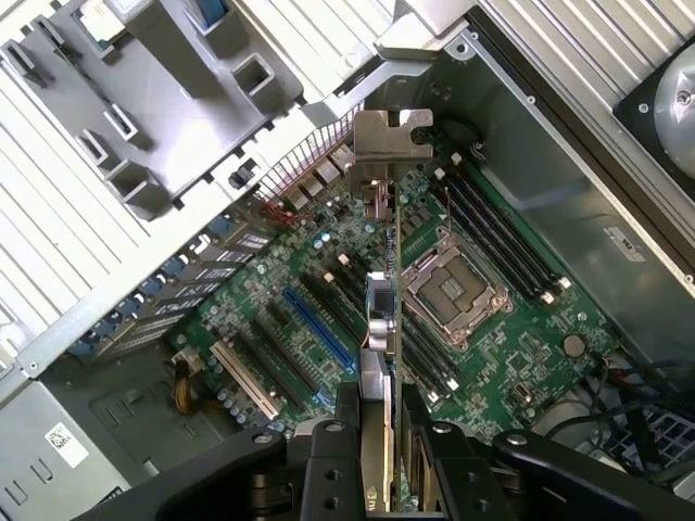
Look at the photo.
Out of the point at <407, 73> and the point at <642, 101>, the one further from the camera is the point at <642, 101>.
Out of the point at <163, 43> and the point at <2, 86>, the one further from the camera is the point at <2, 86>.
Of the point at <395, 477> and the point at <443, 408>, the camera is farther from the point at <443, 408>.
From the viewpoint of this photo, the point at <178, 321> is 395 mm away.
